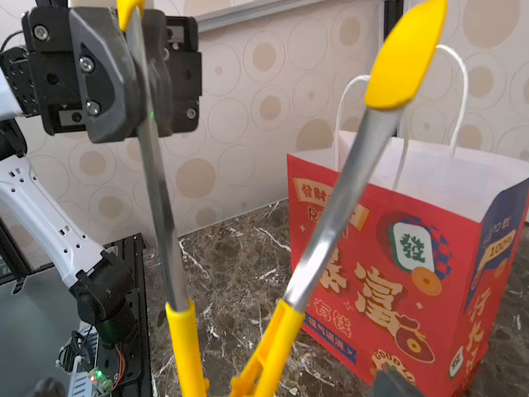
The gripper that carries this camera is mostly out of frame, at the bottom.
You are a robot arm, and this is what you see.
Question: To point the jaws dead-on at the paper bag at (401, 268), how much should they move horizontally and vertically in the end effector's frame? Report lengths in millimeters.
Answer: 174 right, 100 down

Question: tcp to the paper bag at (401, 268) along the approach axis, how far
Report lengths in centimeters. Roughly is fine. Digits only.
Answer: 19

